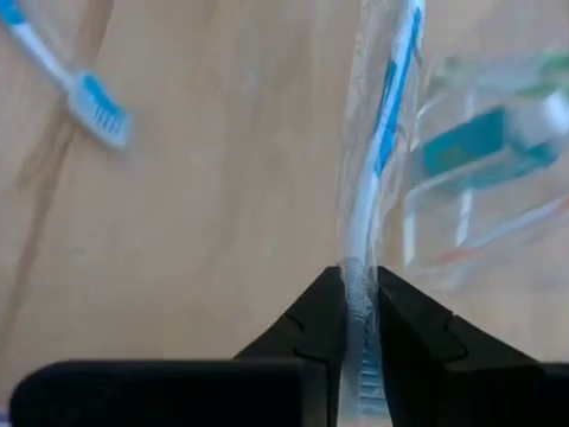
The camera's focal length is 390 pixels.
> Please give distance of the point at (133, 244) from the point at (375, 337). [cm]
13.4 centimeters
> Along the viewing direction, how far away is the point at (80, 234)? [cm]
17.6 centimeters
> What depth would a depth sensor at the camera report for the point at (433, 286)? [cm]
25.8 centimeters
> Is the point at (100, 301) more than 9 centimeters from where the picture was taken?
yes
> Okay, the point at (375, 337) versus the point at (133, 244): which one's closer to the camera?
the point at (375, 337)
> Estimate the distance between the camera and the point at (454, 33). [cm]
32.8 centimeters
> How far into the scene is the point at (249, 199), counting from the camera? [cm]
21.3 centimeters
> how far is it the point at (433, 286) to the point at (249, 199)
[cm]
14.3 centimeters
